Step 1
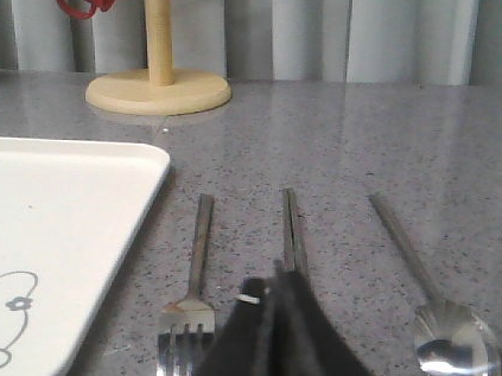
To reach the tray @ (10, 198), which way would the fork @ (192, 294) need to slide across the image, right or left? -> left
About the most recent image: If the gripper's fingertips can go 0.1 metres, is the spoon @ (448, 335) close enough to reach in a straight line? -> nope
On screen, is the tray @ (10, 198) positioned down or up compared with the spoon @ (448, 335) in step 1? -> up
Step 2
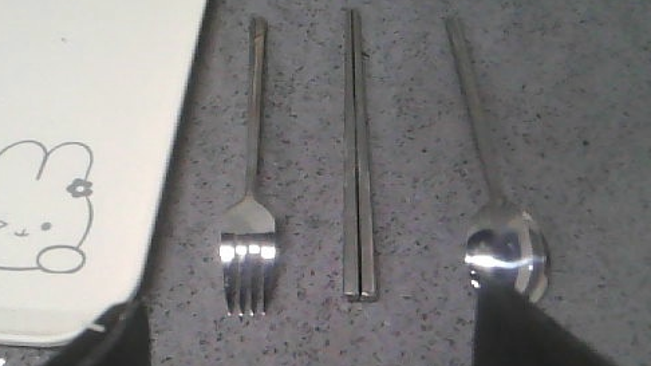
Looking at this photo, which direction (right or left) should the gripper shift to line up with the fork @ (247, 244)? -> left
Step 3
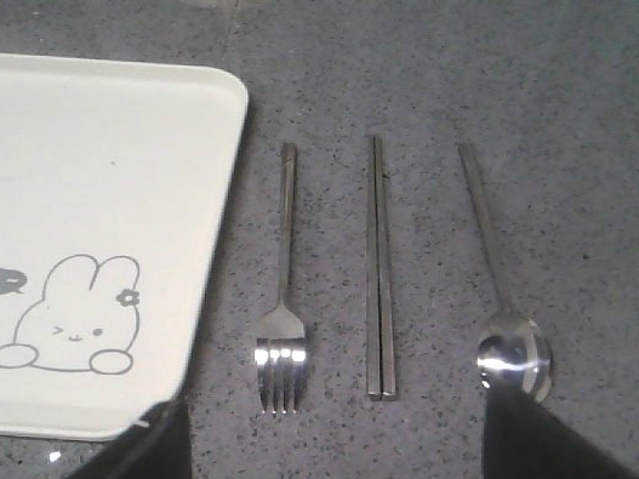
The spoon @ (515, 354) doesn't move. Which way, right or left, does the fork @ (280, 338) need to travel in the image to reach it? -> right
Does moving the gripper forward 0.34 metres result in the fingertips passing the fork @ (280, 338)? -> yep
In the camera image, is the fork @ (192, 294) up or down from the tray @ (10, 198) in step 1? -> down
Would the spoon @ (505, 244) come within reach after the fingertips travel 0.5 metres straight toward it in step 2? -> yep
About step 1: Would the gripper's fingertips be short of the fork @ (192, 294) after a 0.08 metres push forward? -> yep
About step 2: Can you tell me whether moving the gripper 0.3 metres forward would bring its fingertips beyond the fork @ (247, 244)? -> yep
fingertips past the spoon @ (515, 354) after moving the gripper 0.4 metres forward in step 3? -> yep
